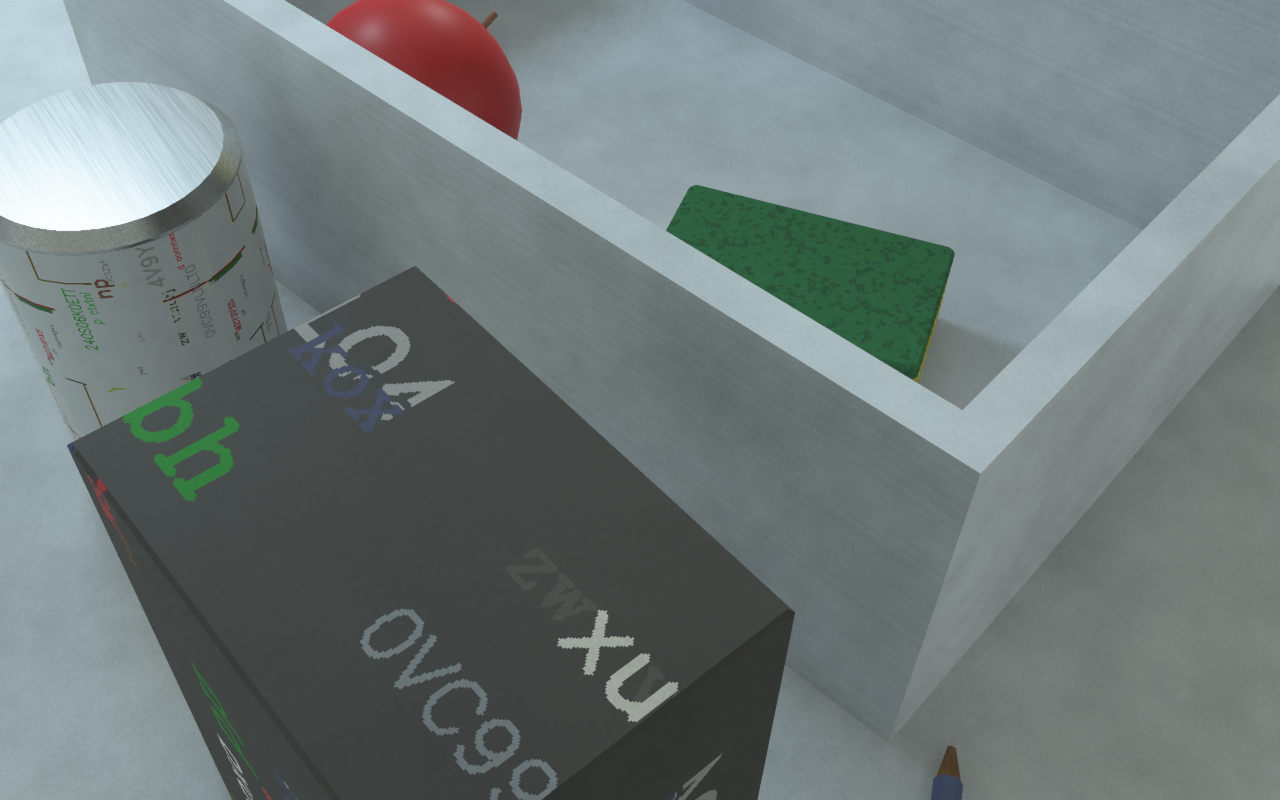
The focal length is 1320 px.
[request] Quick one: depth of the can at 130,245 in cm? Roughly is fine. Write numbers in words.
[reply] thirty-four centimetres
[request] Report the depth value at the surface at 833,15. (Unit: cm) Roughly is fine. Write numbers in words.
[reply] fifty-six centimetres
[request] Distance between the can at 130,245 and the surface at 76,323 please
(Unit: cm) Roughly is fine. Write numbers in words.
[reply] three centimetres
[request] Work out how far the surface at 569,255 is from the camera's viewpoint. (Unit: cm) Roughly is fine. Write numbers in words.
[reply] thirty-four centimetres
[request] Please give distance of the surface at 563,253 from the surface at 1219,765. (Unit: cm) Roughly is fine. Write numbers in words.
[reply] twenty-three centimetres
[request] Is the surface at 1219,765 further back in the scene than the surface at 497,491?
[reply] yes
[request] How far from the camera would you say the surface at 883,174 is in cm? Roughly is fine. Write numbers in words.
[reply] fifty-three centimetres
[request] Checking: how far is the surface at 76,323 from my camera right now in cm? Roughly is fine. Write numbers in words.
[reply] thirty-six centimetres
